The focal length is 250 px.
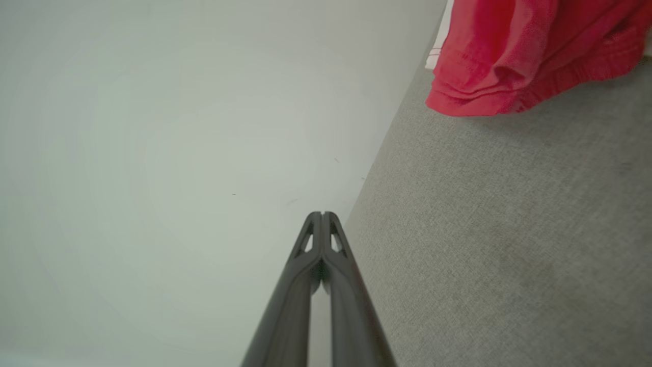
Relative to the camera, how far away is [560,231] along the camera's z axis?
0.119 m

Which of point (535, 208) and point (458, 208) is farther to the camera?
point (458, 208)

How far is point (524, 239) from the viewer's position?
0.135 metres

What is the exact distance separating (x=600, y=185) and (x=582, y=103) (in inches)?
1.75

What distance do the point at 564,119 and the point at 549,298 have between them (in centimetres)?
9.2

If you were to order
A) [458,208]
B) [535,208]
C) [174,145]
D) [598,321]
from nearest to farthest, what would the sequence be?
[598,321], [535,208], [458,208], [174,145]

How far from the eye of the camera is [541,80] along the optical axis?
4.57 inches

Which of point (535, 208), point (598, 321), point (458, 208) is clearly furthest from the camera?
point (458, 208)

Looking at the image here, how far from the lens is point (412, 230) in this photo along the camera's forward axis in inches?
8.90

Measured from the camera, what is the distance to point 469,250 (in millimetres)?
167

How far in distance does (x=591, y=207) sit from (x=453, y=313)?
10.1 centimetres

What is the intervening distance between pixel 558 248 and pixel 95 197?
0.695 metres

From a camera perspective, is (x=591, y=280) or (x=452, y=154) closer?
(x=591, y=280)

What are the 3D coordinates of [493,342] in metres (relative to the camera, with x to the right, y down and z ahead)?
(0.094, 0.085, 0.138)

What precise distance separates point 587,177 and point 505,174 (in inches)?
1.68

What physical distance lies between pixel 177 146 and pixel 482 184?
0.509m

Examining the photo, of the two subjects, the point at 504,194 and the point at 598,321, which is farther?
the point at 504,194

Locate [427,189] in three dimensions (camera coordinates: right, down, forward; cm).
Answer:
(9.0, 0.1, 22.2)

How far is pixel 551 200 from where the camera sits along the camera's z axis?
126 mm

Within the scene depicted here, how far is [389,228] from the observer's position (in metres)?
0.263

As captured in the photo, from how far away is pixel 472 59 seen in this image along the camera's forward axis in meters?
0.134

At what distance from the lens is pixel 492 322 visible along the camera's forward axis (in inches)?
5.57

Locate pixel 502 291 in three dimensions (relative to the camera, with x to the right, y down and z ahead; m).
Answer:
(0.100, 0.058, 0.140)
